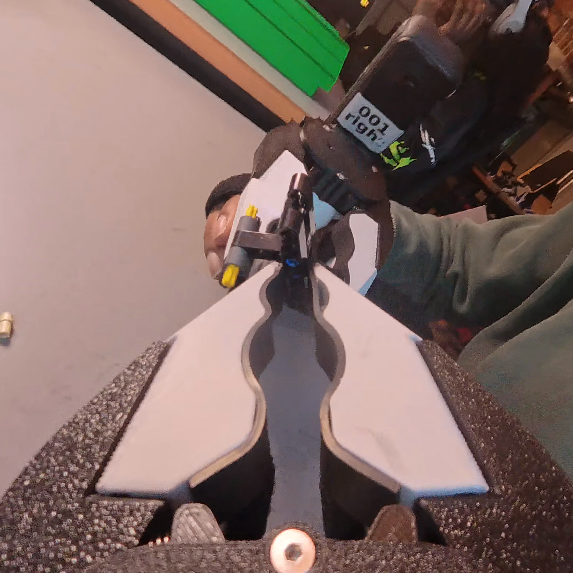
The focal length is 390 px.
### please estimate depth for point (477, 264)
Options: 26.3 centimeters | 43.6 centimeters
43.6 centimeters

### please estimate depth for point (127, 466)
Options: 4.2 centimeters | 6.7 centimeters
6.7 centimeters

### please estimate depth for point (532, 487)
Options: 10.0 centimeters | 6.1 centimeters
6.1 centimeters

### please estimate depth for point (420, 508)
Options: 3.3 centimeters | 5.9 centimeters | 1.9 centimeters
5.9 centimeters

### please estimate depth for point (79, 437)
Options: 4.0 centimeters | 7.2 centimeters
7.2 centimeters

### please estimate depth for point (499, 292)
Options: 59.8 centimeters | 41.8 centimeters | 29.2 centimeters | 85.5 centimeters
41.8 centimeters

